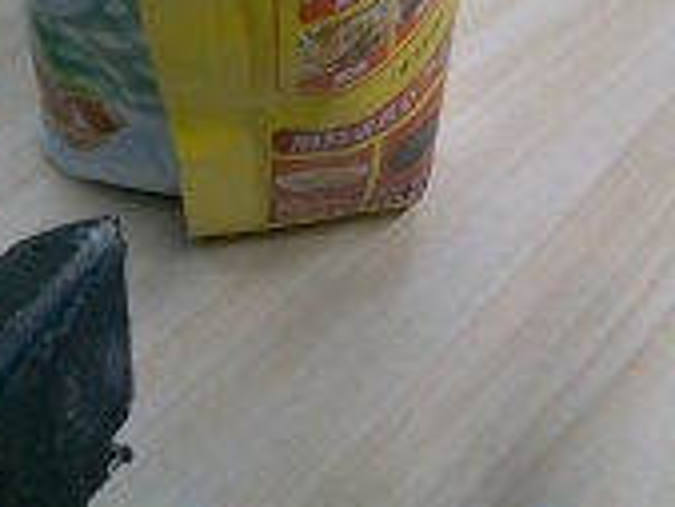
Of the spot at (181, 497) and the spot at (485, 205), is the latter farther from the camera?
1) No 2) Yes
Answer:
2
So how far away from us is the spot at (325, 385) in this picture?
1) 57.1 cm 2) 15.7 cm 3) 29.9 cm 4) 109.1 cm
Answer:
2
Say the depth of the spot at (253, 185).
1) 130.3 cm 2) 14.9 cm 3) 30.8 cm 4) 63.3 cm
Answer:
2
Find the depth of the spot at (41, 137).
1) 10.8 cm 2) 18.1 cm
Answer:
2
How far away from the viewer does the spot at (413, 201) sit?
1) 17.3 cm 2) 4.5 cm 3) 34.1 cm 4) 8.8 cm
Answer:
1
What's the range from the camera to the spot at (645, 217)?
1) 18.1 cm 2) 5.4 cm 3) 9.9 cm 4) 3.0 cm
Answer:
1
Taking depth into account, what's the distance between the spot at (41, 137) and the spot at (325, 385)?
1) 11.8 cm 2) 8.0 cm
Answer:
2
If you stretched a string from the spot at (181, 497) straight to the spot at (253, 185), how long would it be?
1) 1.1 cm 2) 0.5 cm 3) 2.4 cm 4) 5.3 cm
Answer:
4
